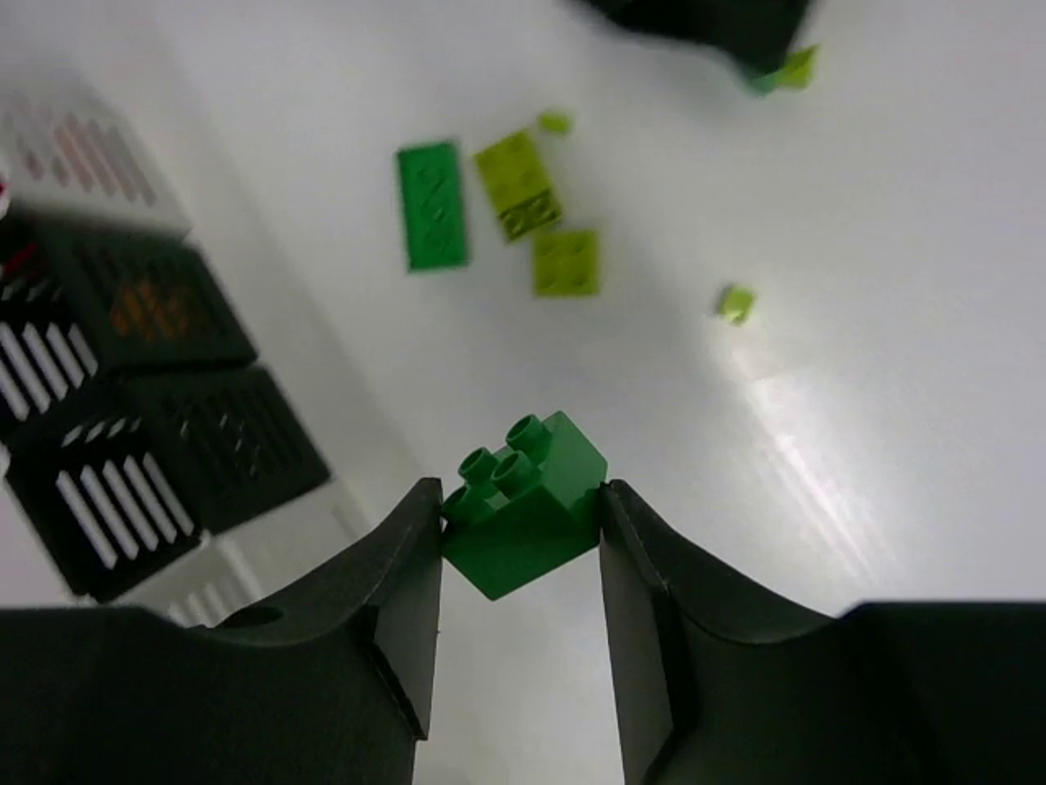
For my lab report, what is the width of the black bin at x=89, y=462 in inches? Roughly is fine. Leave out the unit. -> 3
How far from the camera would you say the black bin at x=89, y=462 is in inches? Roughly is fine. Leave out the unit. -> 13
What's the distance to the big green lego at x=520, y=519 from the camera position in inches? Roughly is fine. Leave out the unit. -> 5
